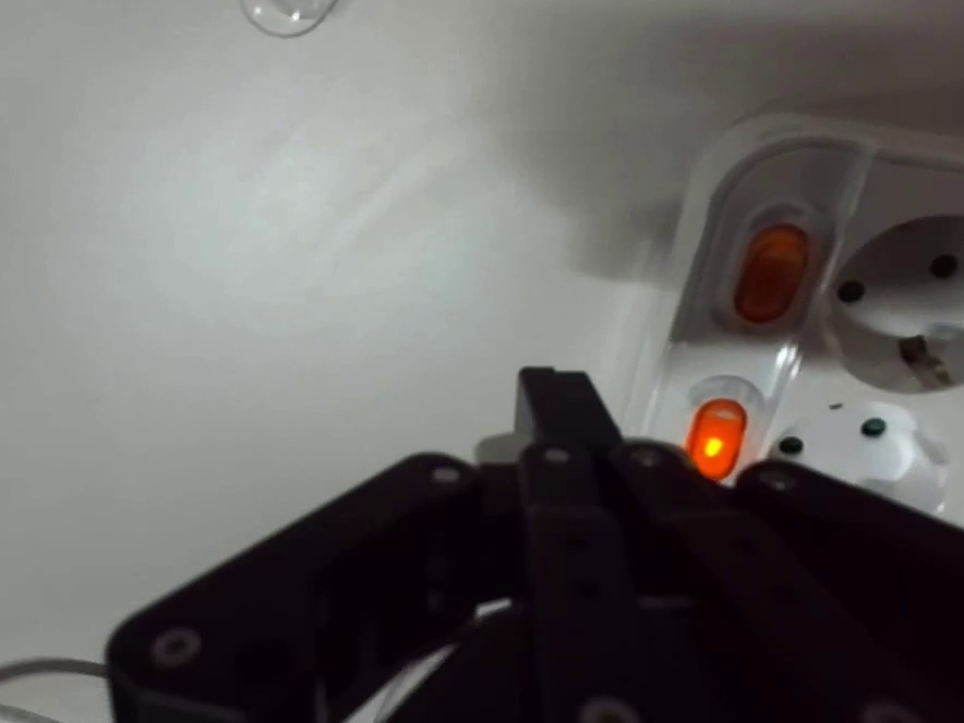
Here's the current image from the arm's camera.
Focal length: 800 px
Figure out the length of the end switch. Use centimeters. 2.4
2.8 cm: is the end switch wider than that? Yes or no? No
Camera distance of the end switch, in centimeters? 18.2
